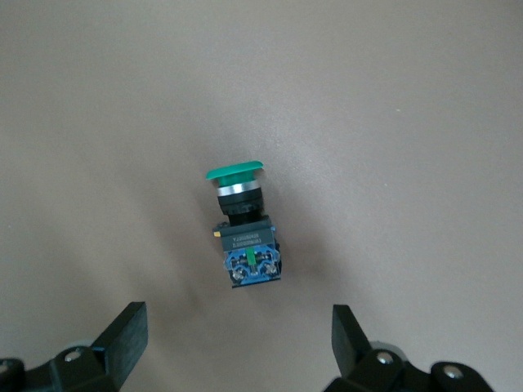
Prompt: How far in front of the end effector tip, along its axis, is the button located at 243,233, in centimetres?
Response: ~3.7 cm

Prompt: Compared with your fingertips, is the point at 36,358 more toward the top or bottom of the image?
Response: bottom

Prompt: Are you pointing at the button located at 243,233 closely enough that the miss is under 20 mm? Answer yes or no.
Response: no

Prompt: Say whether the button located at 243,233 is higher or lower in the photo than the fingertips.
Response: higher

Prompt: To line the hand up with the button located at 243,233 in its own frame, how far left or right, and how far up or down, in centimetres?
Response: 0.1 cm left and 3.3 cm up

